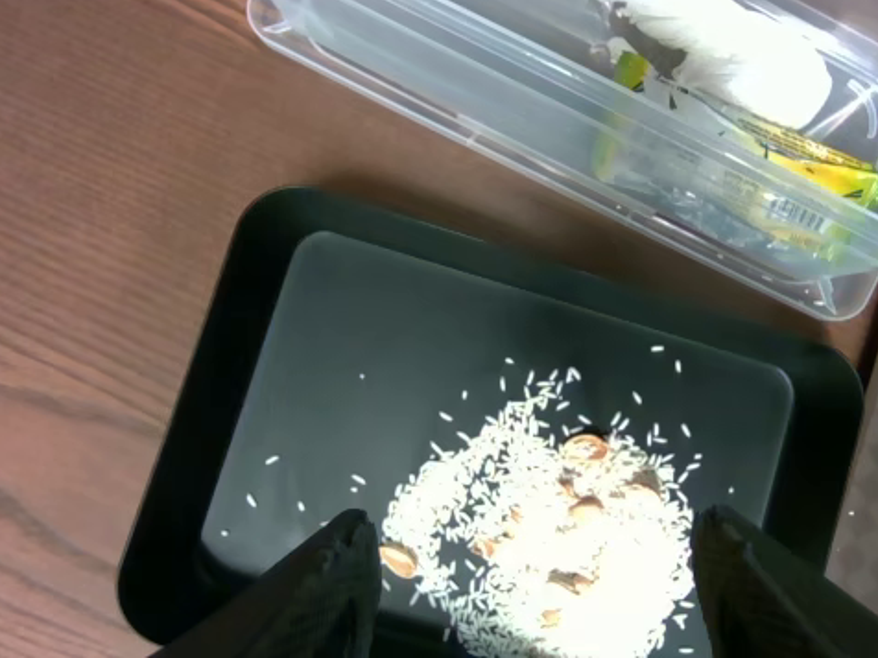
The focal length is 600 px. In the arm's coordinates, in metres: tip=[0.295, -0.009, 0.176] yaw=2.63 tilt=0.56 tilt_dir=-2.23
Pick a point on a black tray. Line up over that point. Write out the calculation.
Black tray: pixel (375, 310)
Where the gripper would land: (490, 437)
Error right in the image: about -0.054 m
Error up in the image: about 0.058 m
Image right, in the arm's axes = (cos(yaw), sin(yaw)) = (cos(2.63), sin(2.63)) = (-0.872, 0.490)
Image up, in the arm's axes = (-sin(yaw), cos(yaw)) = (-0.490, -0.872)
Move = error right * image right + error up * image up = -0.054 * (-0.872, 0.490) + 0.058 * (-0.490, -0.872) = (0.019, -0.077) m
New position = tip + move = (0.295, -0.009) + (0.019, -0.077) = (0.314, -0.086) m
Distance to move = sqrt(0.019^2 + (-0.077)^2) = 0.079 m
Lined up before the move (within 0.02 m)? 0.079 >= 0.02, so no
